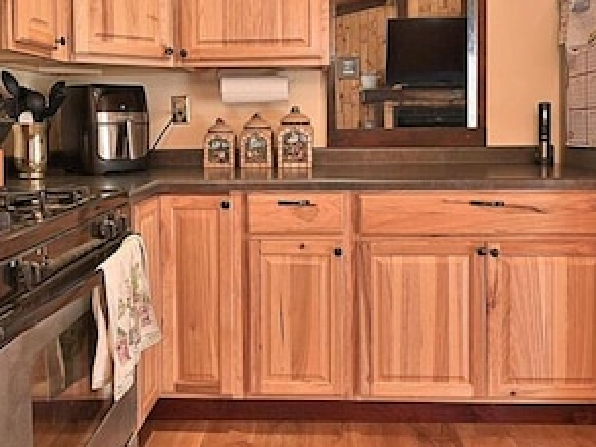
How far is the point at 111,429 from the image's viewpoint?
1.75 m

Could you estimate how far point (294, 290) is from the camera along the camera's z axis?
7.83 feet

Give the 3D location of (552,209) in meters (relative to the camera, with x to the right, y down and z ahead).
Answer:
(0.86, -0.06, 2.28)

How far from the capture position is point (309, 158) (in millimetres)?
2681

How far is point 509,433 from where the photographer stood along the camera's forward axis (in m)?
2.43

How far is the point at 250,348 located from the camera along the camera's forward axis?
243 centimetres

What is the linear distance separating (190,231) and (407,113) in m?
1.17

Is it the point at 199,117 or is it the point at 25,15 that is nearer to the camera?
the point at 25,15

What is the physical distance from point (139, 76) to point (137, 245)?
1278mm

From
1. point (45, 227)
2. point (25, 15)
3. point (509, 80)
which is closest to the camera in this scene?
point (45, 227)

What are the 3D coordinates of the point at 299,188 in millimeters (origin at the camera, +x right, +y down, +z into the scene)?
(2, -127, 2318)

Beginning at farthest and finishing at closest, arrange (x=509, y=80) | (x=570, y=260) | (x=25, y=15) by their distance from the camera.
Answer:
(x=509, y=80), (x=570, y=260), (x=25, y=15)

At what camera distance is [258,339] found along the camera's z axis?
95.2 inches

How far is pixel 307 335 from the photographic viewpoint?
2406mm

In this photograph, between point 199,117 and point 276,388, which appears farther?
point 199,117

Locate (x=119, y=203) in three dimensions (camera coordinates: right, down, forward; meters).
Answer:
(-0.50, -0.06, 1.85)

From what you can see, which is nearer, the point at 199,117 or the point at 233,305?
the point at 233,305

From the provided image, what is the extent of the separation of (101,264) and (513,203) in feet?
4.56

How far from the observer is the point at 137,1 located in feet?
7.82

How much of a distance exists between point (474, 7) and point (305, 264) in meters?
1.35

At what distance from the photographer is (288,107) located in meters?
2.86

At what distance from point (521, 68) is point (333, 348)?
1.43 m

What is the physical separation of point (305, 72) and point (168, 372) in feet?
4.37
